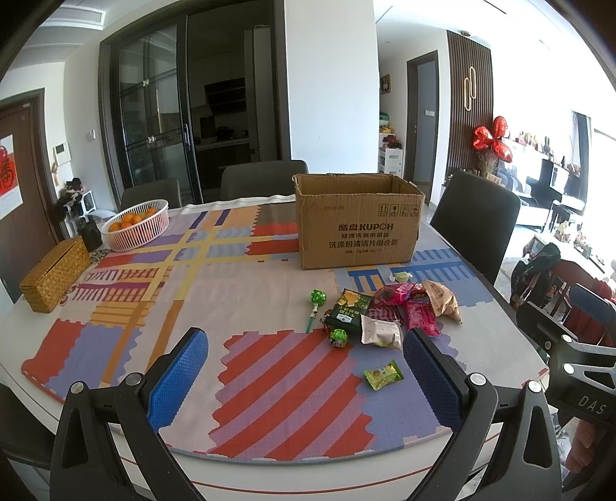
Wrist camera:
Query: Compute the depth of the small green packet at (382, 375) in camera coordinates.
Result: 25.0 cm
Query: Could you work out the distance between the open cardboard box at (357, 227) and the spot at (213, 227)?
Result: 42.9 cm
Query: I need the actual distance from the spot at (174, 375) to the small green packet at (382, 375), not the on-screen one.
Result: 24.6 cm
